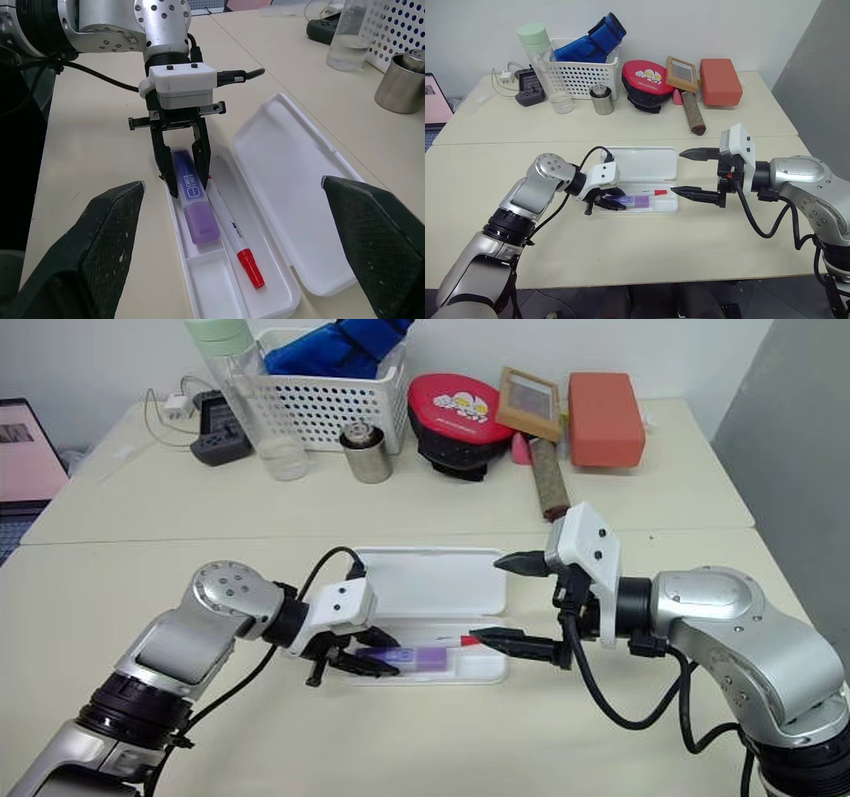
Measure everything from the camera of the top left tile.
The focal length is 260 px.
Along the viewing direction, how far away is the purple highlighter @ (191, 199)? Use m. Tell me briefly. It's roughly 0.262 meters from the lens.
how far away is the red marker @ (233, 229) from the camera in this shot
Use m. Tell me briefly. The camera is 0.257 meters from the red marker @ (233, 229).
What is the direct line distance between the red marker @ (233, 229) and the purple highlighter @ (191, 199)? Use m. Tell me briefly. ~0.050 meters
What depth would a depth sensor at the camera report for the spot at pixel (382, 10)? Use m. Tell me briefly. Maybe 0.452 meters.
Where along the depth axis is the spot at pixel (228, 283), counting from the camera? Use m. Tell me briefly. 0.227 meters from the camera.
